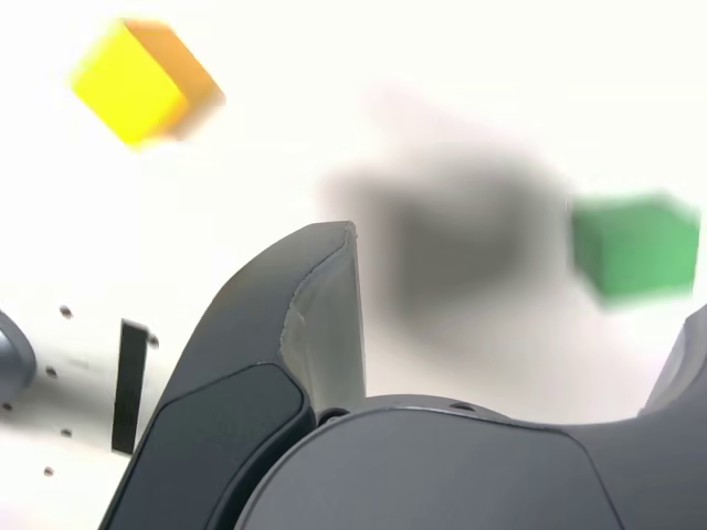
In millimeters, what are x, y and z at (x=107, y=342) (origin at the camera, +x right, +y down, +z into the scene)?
(-178, 57, 313)

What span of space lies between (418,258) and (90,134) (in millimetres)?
200

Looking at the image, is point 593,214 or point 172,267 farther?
point 172,267

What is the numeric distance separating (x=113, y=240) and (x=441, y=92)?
0.707 ft

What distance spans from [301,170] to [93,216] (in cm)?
13.7

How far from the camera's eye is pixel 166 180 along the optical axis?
24.9 cm

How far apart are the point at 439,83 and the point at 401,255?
9.6 cm

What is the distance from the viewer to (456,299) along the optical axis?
265 millimetres

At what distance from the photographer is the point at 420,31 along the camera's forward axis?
20.0cm

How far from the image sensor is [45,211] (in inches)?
10.52

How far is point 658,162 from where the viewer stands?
0.706 ft

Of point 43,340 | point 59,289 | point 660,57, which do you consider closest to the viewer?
point 660,57

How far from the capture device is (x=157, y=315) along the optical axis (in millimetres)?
296

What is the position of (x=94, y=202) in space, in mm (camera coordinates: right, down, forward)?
(-156, -38, 261)

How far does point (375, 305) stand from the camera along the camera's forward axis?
0.899ft

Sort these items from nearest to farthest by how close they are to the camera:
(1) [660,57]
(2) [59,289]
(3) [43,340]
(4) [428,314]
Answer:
(1) [660,57] < (4) [428,314] < (2) [59,289] < (3) [43,340]

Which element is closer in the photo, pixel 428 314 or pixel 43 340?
pixel 428 314

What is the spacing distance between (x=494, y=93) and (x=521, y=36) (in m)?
0.026

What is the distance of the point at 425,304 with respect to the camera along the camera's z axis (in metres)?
0.269

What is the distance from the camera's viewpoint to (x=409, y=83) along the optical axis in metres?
0.211

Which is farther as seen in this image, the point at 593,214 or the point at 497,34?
the point at 593,214

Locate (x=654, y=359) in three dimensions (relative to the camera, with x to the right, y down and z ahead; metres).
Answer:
(0.192, 0.059, 0.269)

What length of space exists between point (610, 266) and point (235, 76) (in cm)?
20.7
